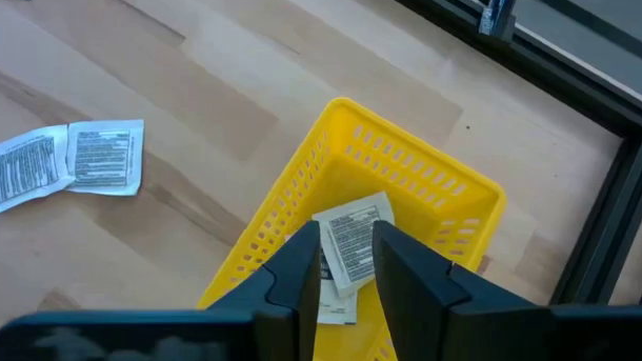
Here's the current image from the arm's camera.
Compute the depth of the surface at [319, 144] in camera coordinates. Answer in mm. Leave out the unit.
202

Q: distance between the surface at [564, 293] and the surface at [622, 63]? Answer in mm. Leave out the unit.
1131

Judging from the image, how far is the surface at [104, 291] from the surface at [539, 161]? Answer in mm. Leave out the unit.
318

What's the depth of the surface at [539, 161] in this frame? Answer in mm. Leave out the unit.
257

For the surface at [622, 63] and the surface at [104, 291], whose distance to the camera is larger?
surface at [622, 63]

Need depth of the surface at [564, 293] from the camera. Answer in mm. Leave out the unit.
229

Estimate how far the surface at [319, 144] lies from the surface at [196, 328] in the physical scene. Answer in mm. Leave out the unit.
173

